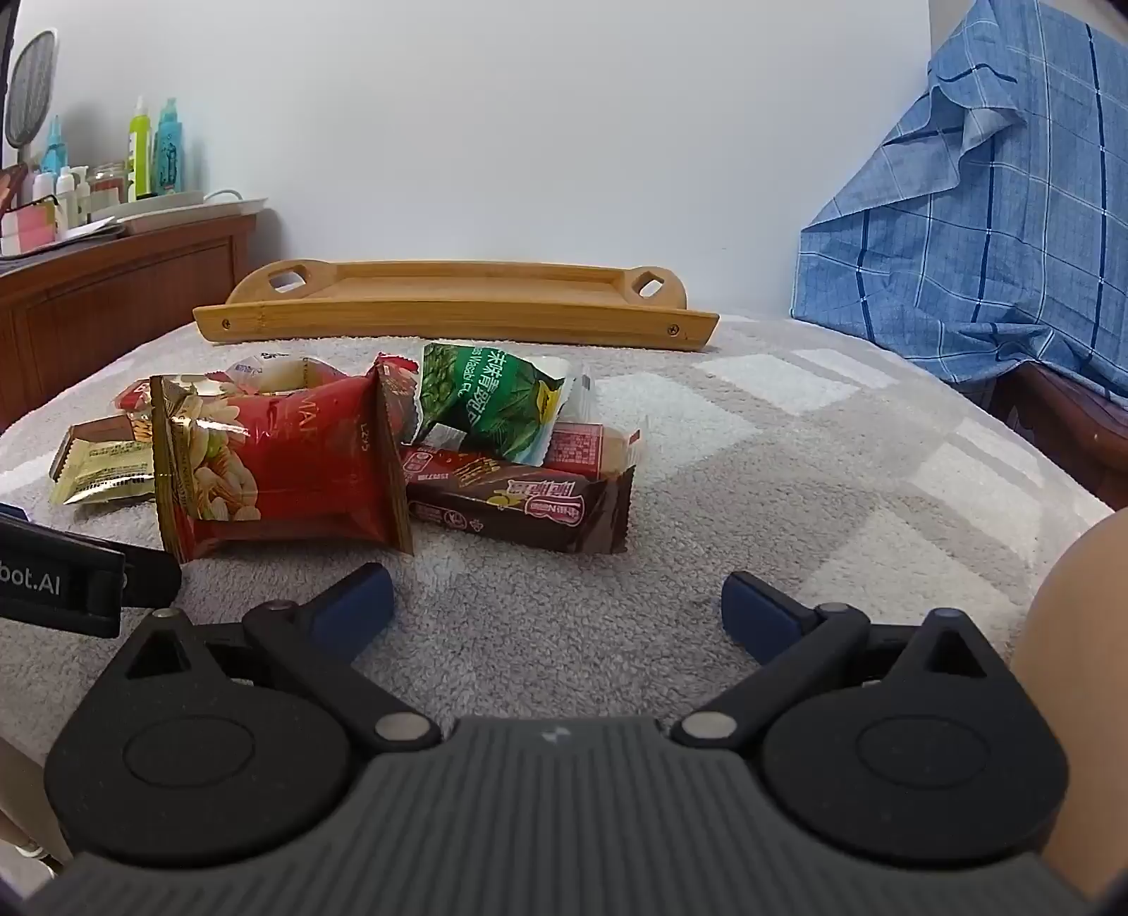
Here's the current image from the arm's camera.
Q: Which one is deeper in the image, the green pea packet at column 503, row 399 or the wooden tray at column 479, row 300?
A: wooden tray
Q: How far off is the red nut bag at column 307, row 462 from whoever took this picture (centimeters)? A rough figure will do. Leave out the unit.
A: 14
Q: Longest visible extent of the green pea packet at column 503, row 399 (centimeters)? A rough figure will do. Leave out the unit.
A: 6
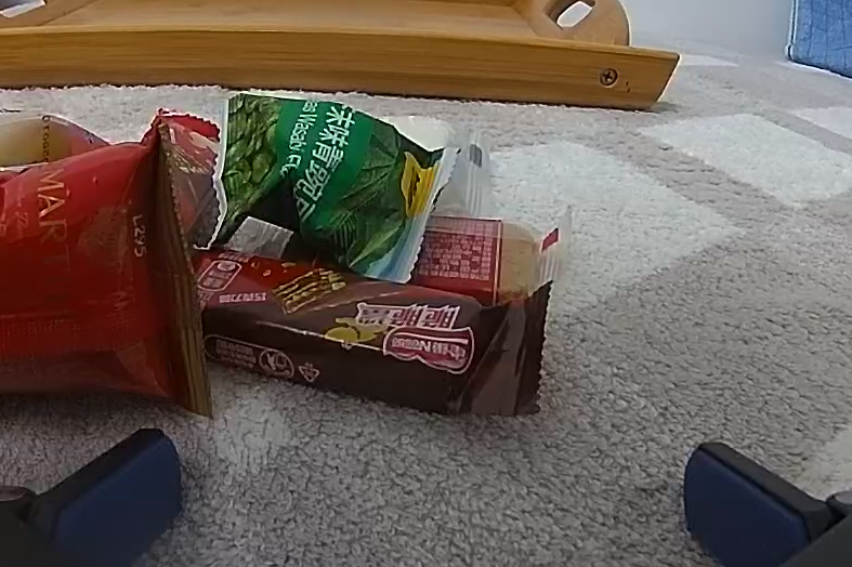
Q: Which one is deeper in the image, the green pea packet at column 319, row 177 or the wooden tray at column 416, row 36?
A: wooden tray
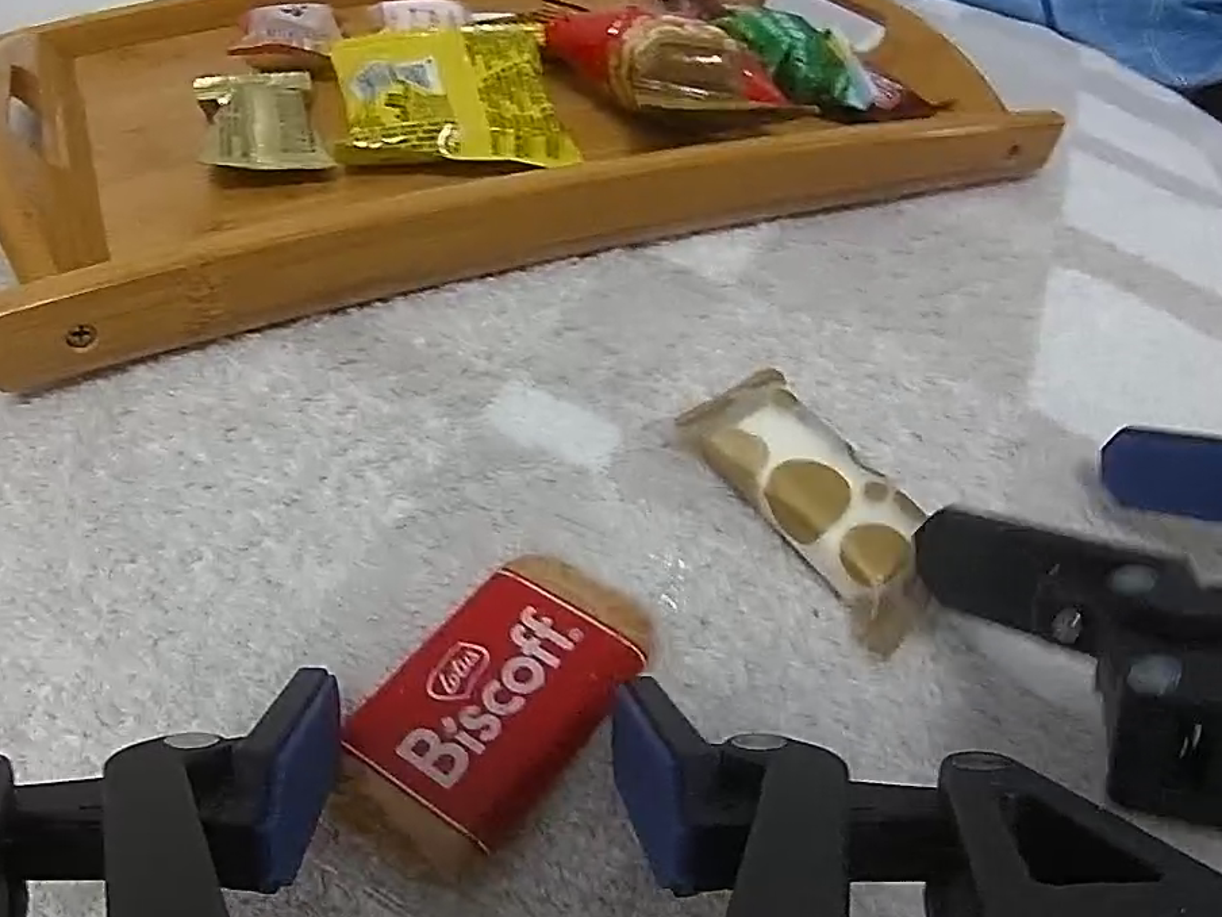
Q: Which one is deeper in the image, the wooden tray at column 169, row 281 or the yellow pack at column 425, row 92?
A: yellow pack
